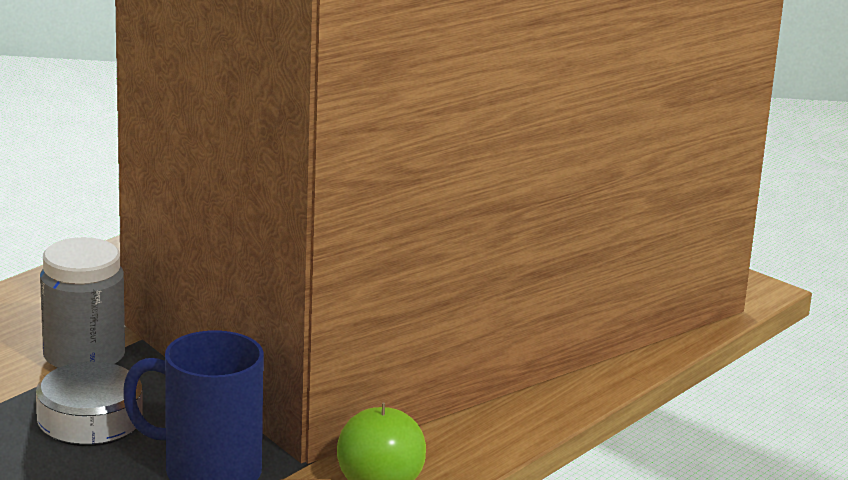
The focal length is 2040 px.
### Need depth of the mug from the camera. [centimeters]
154 centimeters

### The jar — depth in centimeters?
170 centimeters

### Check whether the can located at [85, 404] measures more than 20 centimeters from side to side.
no

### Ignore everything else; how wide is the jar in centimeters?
7 centimeters

